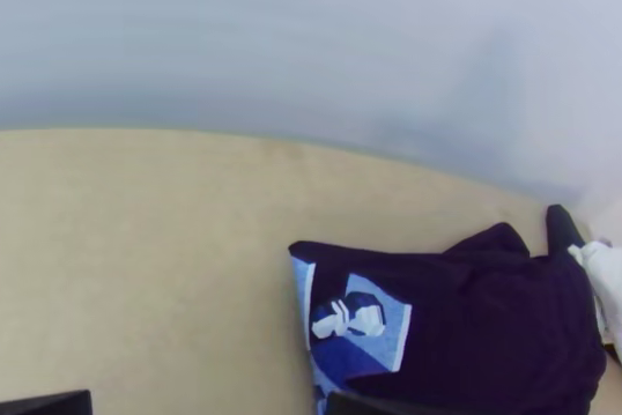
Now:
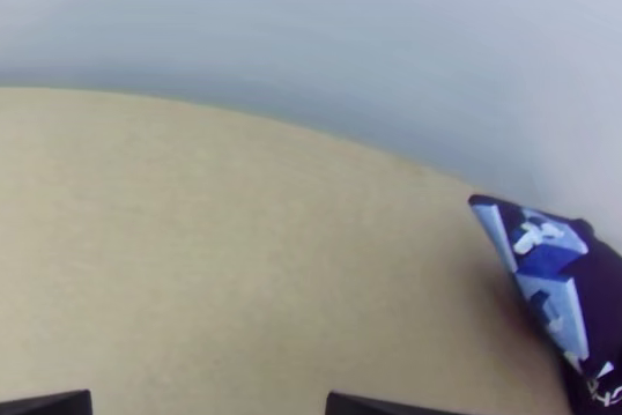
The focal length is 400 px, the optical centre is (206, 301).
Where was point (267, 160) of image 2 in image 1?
[92, 179]
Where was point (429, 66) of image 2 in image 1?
[288, 24]
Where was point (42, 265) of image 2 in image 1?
out of view
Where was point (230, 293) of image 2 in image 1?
[39, 351]
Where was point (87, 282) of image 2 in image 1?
out of view
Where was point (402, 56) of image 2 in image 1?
[250, 19]
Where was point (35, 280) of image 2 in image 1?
out of view
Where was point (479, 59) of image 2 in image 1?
[353, 3]
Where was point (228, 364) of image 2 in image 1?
out of view
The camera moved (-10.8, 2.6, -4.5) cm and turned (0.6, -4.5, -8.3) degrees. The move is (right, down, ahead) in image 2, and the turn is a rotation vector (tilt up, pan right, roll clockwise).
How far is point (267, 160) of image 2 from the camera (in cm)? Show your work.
Match in image 1: (92, 179)
Lens distortion: too large to triangulate
Depth by eye ≈ 34.7 cm
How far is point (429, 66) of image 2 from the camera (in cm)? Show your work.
Match in image 1: (288, 24)
Lens distortion: too large to triangulate
Depth by eye ≈ 31.4 cm
